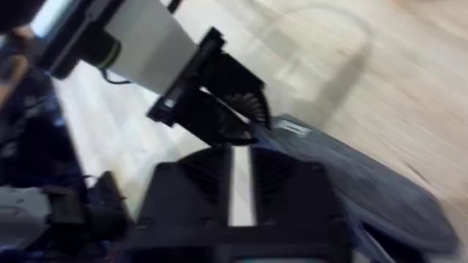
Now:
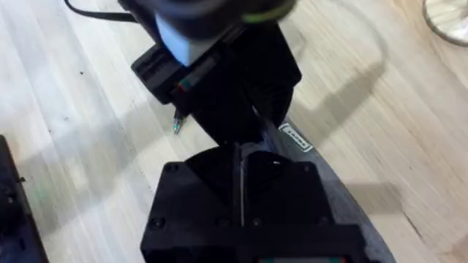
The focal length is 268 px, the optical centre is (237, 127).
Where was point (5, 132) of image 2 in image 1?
[113, 168]
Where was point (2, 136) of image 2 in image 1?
[110, 171]
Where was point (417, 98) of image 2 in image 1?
[403, 59]
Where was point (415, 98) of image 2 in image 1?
[401, 59]
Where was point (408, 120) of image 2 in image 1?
[397, 80]
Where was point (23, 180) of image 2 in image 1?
[126, 197]
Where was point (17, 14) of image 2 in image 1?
[109, 90]
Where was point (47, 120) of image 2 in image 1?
[133, 155]
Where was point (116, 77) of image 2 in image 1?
hidden
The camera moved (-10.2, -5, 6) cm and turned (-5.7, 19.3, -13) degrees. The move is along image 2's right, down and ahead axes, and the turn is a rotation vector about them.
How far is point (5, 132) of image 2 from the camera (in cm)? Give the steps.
In image 1: (113, 168)
Lens distortion: small
Corrected for the turn = (113, 168) rotated by (5.7, -19.3, 13) degrees = (-26, 100)
Parallax in y = 100 - 132 = -32 px
Pixels from centre = 100 - 127 = -27 px
Depth = (focal length * move down - pixels from centre * move ahead) / parallax = (268 * (-5) - (-27) * 6) / (-32) = (-1340 - (-162)) / (-32) = -1178 / (-32) = 36.8 cm
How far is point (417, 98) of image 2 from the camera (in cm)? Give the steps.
In image 1: (403, 59)
Lens distortion: small
Corrected for the turn = (403, 59) rotated by (5.7, -19.3, 13) degrees = (311, 67)
Parallax in x = 311 - 417 = -106 px
Pixels from centre = 311 - 237 = 74 px
Depth = (focal length * move right - pixels from centre * move ahead) / parallax = (268 * (-10.2) - 74 * 6) / (-106) = (-2733.6 - 444) / (-106) = -3177.6 / (-106) = 30.0 cm
